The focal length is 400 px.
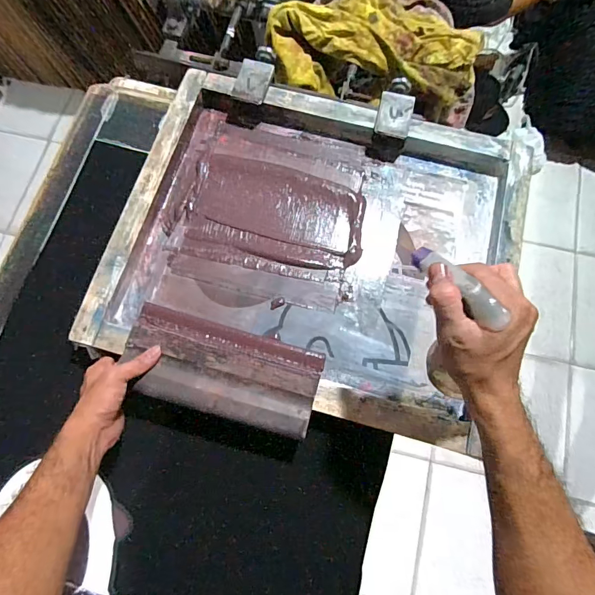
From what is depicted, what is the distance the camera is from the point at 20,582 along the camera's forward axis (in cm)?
28.8

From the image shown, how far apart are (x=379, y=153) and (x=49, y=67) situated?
159.7 cm

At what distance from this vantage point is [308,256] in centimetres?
59.8

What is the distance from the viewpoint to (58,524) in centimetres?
34.4

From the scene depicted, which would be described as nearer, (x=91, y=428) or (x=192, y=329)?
(x=91, y=428)

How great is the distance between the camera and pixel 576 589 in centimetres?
29.0

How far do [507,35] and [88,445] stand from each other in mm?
2007

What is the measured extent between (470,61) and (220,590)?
87.1 centimetres

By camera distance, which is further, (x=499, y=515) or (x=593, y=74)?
(x=593, y=74)

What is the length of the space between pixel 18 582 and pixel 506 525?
14.59 inches

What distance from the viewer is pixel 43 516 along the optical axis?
1.113ft

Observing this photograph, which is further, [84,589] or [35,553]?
[84,589]

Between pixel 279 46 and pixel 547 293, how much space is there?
1142mm

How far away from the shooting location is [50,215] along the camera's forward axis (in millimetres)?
624

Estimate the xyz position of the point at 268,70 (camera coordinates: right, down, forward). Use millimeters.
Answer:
(-46, -363, 633)

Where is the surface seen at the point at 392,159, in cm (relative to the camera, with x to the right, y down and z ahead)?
(15.2, -22.2, 63.8)

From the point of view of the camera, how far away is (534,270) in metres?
1.32

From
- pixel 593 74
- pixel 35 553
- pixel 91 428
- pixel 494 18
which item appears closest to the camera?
pixel 35 553

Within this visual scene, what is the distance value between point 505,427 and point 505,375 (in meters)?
0.04

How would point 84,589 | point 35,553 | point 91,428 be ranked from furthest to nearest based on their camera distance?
point 84,589, point 91,428, point 35,553

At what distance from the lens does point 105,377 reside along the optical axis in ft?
1.51

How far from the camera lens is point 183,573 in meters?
0.51

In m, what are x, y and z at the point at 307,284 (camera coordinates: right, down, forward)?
(0.014, -0.020, 0.588)
